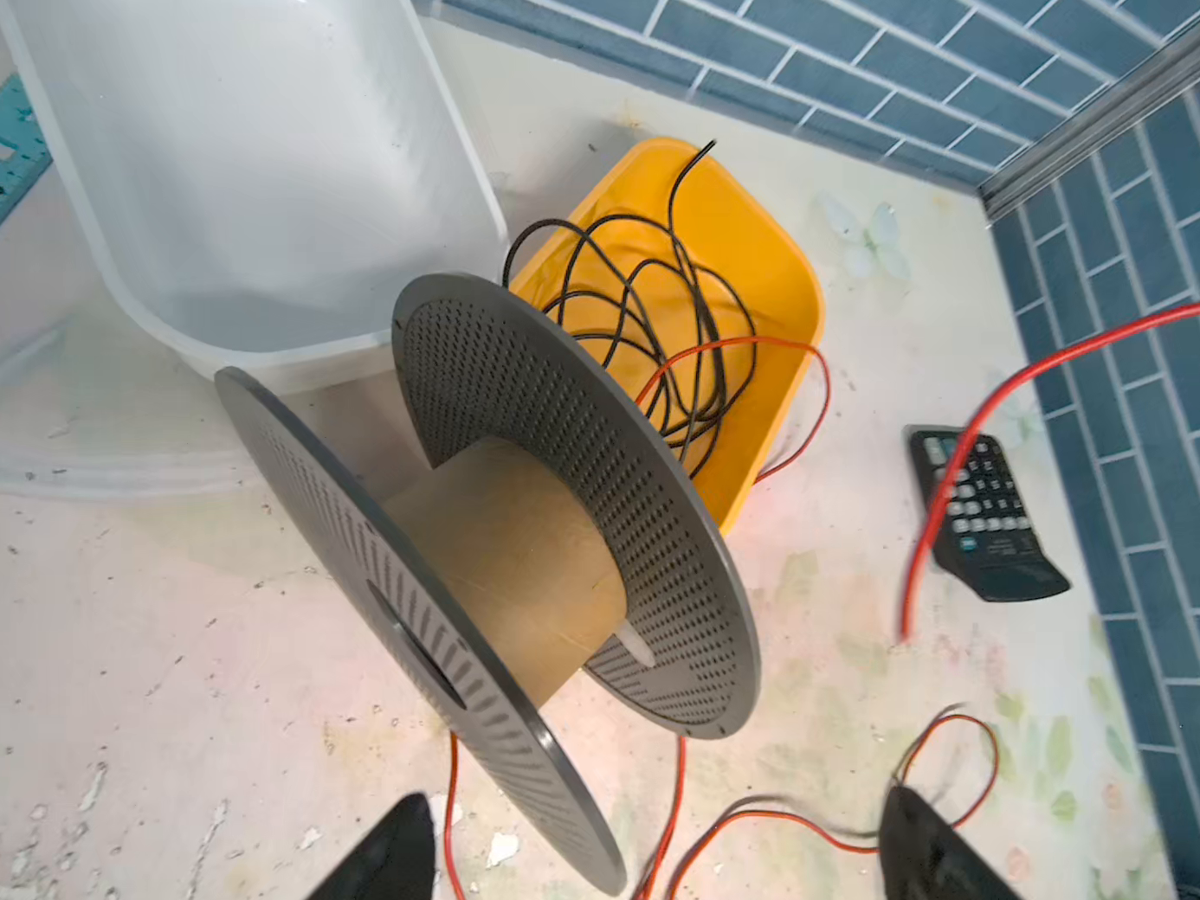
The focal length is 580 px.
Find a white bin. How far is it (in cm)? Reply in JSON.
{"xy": [256, 137], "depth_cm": 31.9}
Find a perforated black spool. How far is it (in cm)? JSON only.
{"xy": [499, 375], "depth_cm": 18.5}
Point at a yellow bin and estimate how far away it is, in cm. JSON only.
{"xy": [736, 241], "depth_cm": 41.5}
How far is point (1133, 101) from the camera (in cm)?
58.6
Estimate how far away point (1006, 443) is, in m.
0.582
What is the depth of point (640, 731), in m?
0.338
